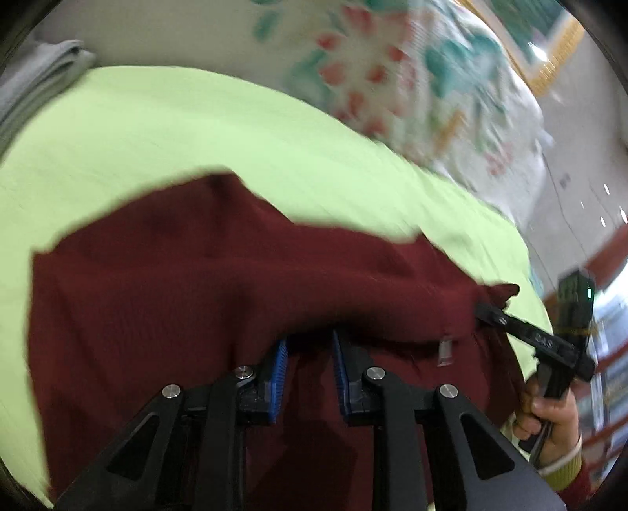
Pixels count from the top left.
So how far away from us is the spot at pixel (420, 111) in this picture? [centimetres]
32.1

In this photo, does the spot at pixel (310, 57) lie less than 10 centimetres from the point the shot was taken from?
no

Report the depth value at the spot at pixel (418, 178). [centimetres]
37.9

At what distance from the camera does the spot at pixel (340, 168) appear? [centimetres]
26.5

